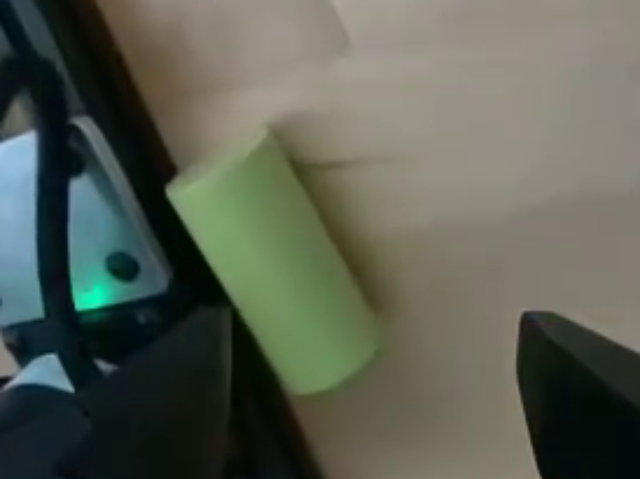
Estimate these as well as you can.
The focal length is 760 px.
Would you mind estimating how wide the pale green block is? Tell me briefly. Something like 2.8 cm.
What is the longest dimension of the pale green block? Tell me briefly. About 6.2 cm, I think.
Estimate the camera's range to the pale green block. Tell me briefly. 17.4 cm or so.
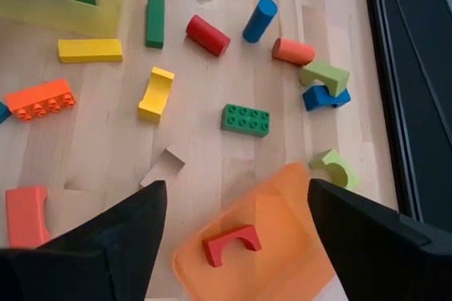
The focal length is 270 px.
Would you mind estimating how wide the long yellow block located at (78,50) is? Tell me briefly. Something like 2.9 cm.
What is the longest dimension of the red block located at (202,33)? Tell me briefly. About 6.3 cm, I think.
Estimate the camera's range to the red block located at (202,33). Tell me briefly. 38.3 cm or so.
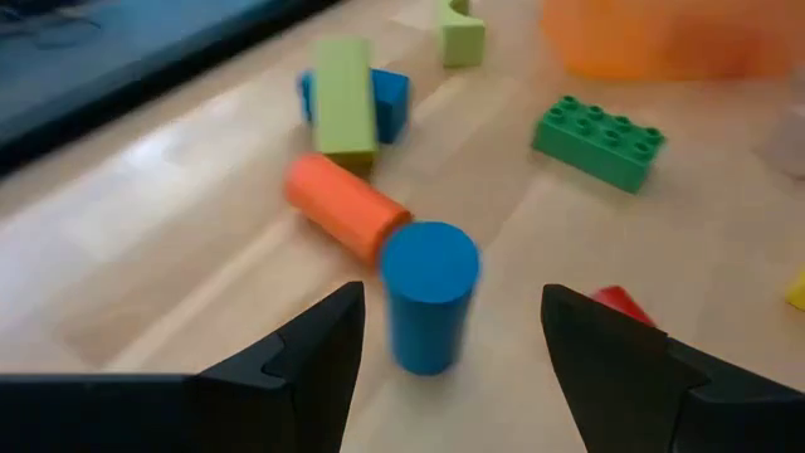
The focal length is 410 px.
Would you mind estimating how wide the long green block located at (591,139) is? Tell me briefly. Something like 3.6 cm.
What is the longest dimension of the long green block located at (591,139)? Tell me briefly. About 6.0 cm, I think.
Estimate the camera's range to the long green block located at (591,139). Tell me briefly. 22.2 cm or so.
